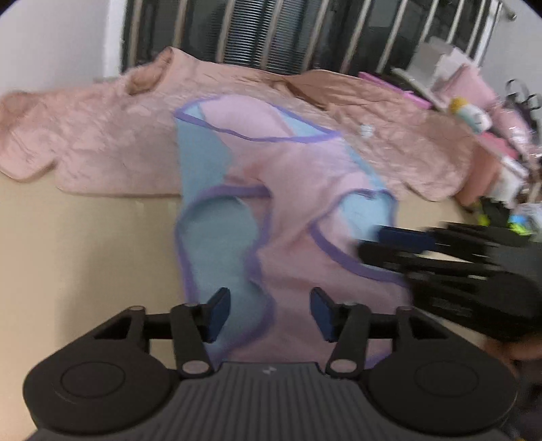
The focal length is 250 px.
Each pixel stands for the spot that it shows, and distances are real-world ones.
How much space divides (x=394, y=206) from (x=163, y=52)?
25.96 inches

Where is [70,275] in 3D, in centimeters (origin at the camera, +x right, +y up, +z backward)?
(-16.8, -3.6, -16.3)

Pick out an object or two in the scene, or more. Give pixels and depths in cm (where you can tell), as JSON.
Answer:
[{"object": "small toy", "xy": [469, 114], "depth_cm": 41.3}, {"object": "beige table", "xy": [85, 254], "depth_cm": 18.0}, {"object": "quilted pink jacket", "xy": [102, 146], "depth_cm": 27.6}, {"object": "black-and-yellow glove", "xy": [508, 224]}]

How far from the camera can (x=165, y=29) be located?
0.564m

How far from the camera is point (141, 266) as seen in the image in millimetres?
189

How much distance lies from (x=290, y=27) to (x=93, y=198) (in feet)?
2.656

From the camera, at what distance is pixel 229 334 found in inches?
6.56

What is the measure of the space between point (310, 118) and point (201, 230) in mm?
410

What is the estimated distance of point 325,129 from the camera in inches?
18.54

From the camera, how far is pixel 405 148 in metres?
0.507

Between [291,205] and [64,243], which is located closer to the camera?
[64,243]

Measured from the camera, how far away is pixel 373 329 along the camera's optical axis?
0.088 metres

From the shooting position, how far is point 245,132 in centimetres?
38.7

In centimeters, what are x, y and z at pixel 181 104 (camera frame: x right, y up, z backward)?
(-17.8, 25.3, -43.6)

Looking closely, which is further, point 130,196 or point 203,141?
point 203,141

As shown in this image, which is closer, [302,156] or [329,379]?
[329,379]

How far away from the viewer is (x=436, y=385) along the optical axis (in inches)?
1.74

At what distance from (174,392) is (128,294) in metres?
0.148
